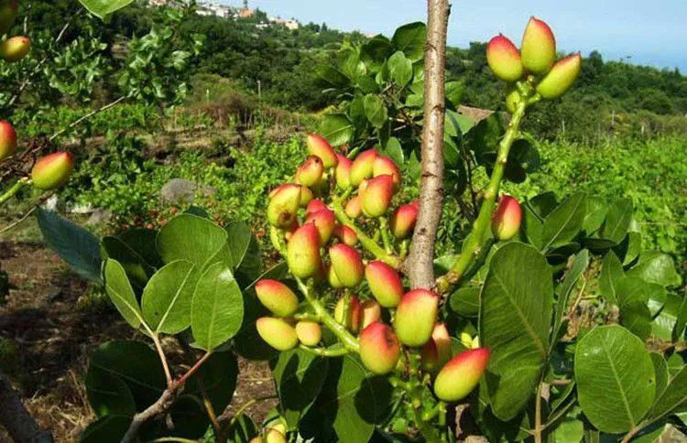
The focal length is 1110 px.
Q1. The unripe nut seen at <416, 317> to the red pistachio nut seen at <538, 48>, how far? Tell me briefly.
A1. Straight line: 127 millimeters.

Q2. Can you tell how far the pistachio fruit cluster seen at <356, 274> is from the camera? Tell me briefly.
A2. It's roughly 443 millimeters from the lens.

Q3. Quick one: depth of the oval leaf seen at <516, 325>? Tell me briefly.
A3. It's roughly 416 millimeters from the lens.

